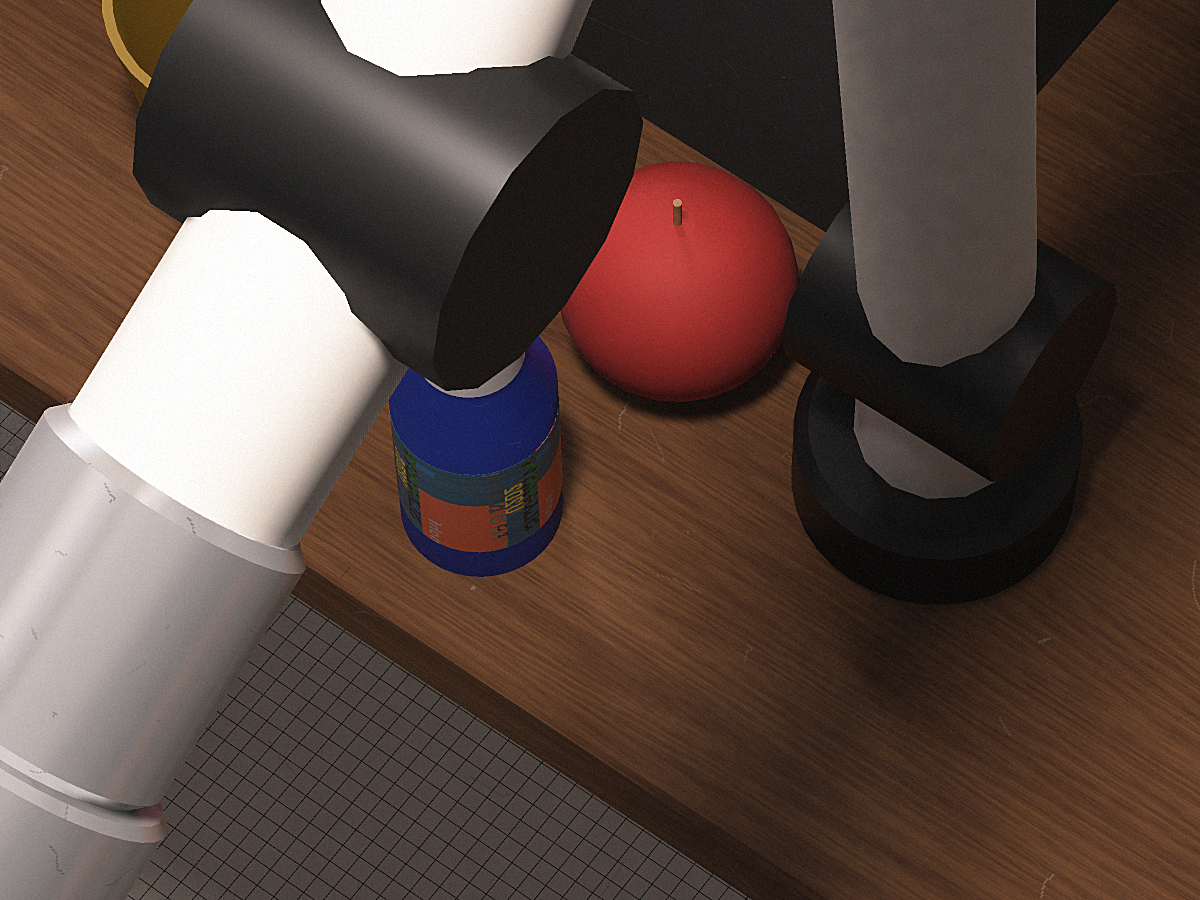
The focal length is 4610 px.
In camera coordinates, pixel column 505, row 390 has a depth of 1.24 m.
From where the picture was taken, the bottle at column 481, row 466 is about 1.26 m away.
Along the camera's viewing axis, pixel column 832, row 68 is 1.29 m out.
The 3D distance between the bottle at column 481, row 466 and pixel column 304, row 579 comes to 0.09 m.
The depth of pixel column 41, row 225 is 1.37 m.
